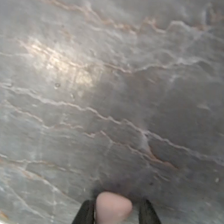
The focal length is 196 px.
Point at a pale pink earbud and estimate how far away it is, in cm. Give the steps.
Location: (113, 209)
Endpoints: (100, 193), (119, 223)
Apparent size = √((119 - 100)² + (223 - 193)²) = 36 px
Actual size ≈ 1.6 cm
Depth = focal length × actual size / apparent size = 196 × 1.6 / 36 = 8.7 cm
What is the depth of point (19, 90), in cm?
8.0
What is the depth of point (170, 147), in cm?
8.1
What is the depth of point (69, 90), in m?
0.077
